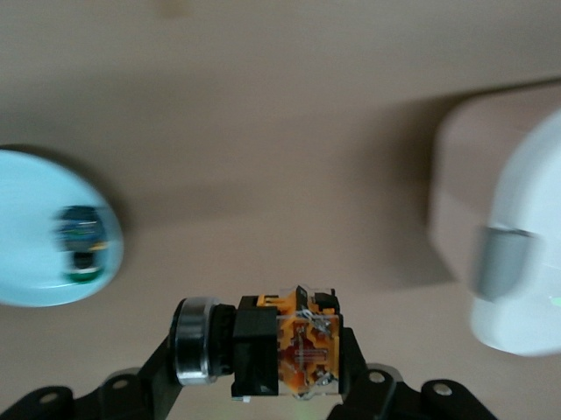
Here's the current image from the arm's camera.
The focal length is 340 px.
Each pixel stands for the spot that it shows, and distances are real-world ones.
Question: Based on this photo, what's the distance between point (397, 103) and point (45, 31)?
Answer: about 12.7 inches

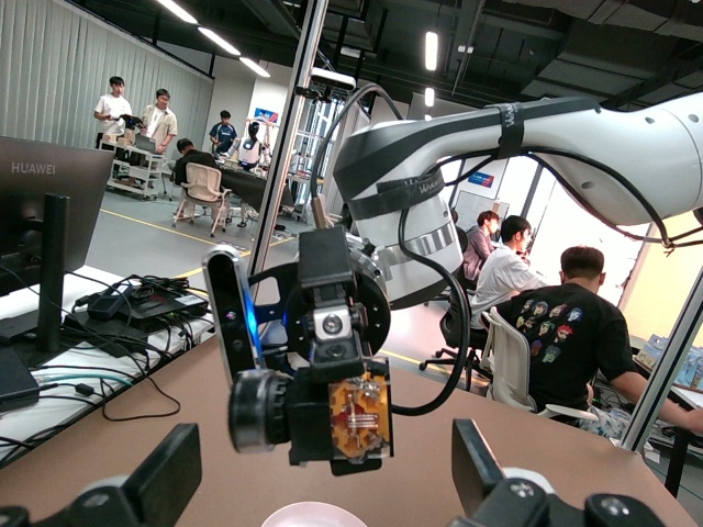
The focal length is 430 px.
Question: Based on this photo, what's the distance between point (606, 443) and point (547, 385)?
Answer: about 28.6 inches

